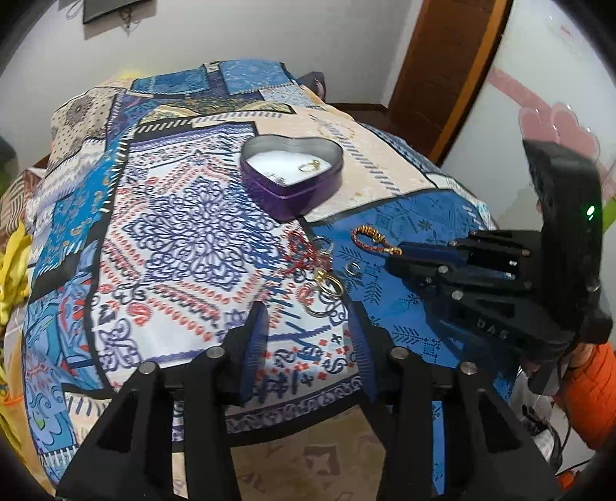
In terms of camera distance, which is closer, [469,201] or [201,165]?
[201,165]

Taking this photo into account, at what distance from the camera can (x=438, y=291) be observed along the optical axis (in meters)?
0.130

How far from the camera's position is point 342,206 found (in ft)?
0.688

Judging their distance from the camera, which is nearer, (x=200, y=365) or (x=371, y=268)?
(x=200, y=365)

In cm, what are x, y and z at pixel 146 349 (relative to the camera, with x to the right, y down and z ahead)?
(-8.3, 5.2, 9.2)

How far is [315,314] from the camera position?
148mm

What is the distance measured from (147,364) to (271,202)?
14.8 cm

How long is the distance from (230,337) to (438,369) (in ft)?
0.269

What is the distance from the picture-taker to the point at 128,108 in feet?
1.132

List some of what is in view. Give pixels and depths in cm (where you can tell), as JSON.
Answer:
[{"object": "bedspread", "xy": [162, 239], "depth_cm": 15.6}, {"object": "wooden door", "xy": [443, 74], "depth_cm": 119.7}, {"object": "gold ring", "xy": [309, 166]}, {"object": "purple heart-shaped tin", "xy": [292, 182], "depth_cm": 18.3}]

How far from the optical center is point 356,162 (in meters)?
0.257

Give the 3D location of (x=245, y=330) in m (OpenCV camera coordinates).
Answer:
(-0.027, 0.034, 0.092)

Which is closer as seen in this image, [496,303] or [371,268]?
[496,303]

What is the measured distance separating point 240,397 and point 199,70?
88.2cm

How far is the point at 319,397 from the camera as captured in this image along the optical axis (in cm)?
10.7

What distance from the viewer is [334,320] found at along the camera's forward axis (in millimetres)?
147

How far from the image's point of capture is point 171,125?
24.4 cm
